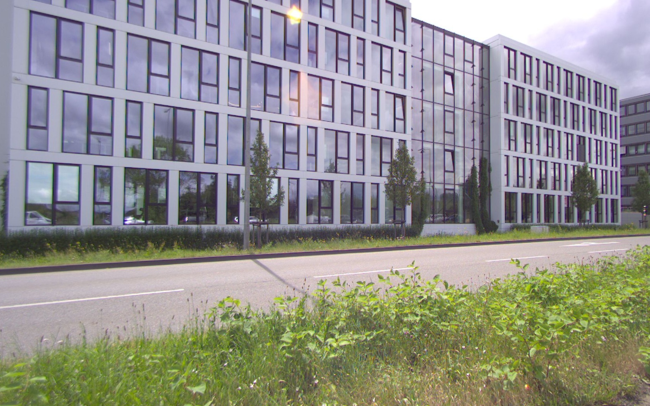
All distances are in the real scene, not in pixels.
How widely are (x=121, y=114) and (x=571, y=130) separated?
4574 cm

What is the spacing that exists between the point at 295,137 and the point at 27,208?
14898mm

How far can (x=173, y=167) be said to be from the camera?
21.5 m

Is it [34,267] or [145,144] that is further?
[145,144]

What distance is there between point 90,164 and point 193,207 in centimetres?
570

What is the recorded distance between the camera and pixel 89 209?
19549mm

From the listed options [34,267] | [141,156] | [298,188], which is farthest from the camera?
[298,188]

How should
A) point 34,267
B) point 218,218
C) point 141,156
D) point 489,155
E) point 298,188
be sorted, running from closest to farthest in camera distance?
point 34,267, point 141,156, point 218,218, point 298,188, point 489,155

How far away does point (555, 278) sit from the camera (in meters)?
5.27

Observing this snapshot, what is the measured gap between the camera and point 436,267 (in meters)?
9.22

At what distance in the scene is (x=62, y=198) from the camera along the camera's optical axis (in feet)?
62.8

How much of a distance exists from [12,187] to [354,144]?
64.5 ft

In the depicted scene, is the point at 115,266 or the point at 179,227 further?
the point at 179,227

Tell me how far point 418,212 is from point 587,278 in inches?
1057

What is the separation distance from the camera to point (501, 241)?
16.2m

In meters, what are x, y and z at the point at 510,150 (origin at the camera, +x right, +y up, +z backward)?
(18.77, 5.14, -36.66)

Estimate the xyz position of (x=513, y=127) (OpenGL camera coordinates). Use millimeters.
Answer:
(19363, 7488, -37228)

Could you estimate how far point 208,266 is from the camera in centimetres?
917

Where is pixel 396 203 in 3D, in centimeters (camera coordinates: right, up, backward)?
(463, -3, -2361)

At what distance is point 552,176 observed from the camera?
40.4 metres

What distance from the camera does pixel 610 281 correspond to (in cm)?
518

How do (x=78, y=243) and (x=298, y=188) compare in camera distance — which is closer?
(x=78, y=243)

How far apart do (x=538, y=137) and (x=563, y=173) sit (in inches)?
245
